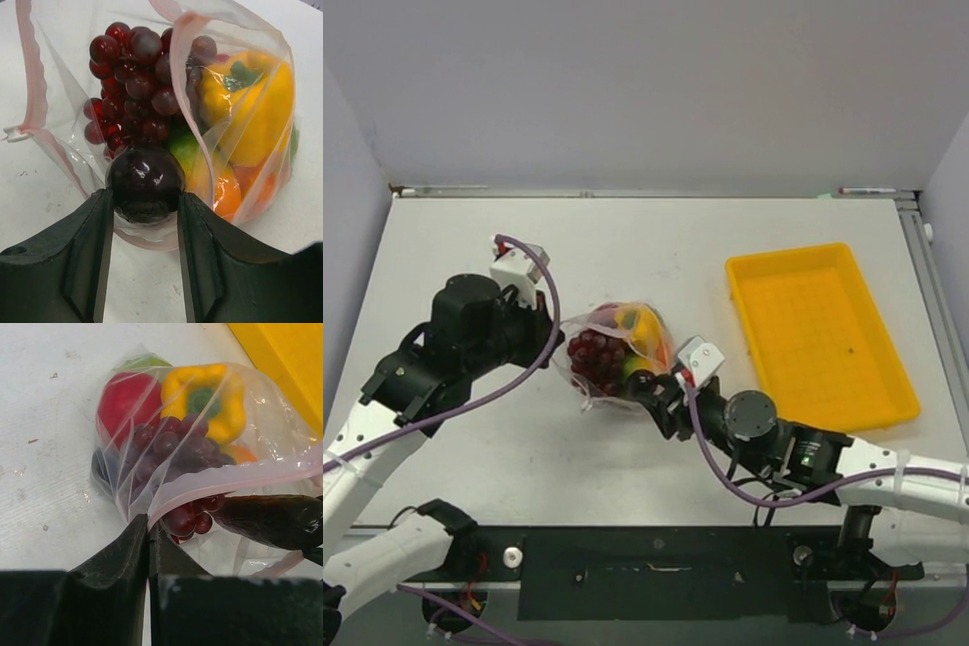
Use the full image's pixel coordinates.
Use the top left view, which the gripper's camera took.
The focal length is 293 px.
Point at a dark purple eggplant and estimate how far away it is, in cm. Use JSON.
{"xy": [145, 178], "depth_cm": 13.4}
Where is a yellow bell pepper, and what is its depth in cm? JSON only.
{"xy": [254, 101], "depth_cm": 19.8}
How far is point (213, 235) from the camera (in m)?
0.087
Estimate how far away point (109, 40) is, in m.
0.183
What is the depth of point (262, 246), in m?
0.079
